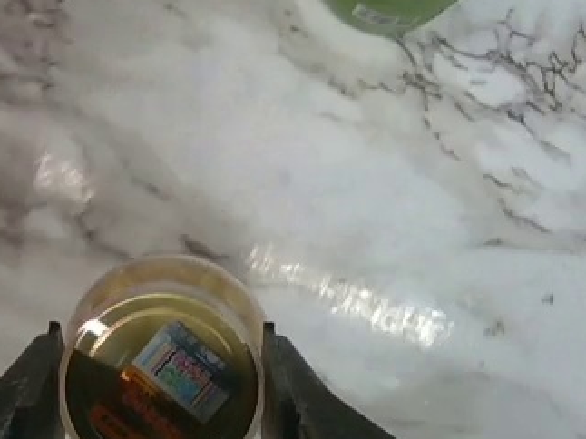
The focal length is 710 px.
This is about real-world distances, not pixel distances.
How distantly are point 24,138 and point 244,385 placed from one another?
0.138 m

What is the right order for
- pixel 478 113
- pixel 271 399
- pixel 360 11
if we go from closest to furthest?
pixel 271 399 < pixel 360 11 < pixel 478 113

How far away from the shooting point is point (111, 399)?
0.425ft

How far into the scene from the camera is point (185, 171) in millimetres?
238

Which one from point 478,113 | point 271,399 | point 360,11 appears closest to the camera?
point 271,399

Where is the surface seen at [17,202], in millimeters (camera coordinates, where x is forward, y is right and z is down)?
(230, -92, -6)

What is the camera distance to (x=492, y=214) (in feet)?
0.829

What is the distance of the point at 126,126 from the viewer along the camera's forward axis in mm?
234

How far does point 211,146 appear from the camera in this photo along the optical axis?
0.239 meters

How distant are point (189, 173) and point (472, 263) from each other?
0.332 ft

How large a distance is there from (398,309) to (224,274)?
0.104m

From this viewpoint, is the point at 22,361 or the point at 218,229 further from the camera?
the point at 218,229

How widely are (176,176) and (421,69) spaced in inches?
3.51

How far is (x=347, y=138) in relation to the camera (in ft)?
0.804

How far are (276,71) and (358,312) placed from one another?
8.6 centimetres

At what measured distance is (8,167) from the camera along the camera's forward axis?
229mm

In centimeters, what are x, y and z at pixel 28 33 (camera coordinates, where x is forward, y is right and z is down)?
(22.9, -8.7, -6.2)

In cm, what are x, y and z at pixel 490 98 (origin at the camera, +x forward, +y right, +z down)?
(25.2, 6.5, -4.0)

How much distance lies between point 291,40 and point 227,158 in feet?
0.145

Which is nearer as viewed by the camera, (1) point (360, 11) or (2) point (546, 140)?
(1) point (360, 11)

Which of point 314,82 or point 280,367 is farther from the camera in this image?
point 314,82

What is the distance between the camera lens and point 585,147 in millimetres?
257

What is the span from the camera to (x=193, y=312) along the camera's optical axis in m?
0.134
